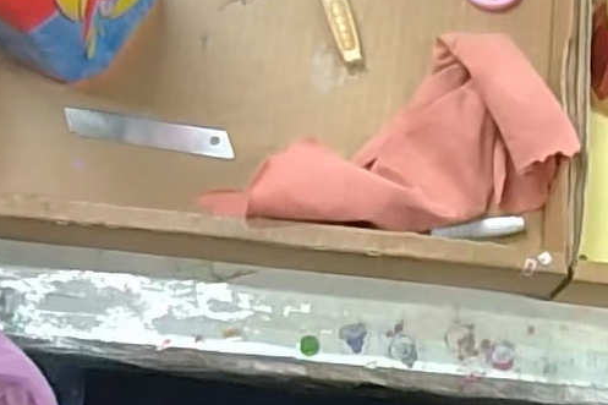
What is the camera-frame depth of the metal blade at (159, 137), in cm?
44.7
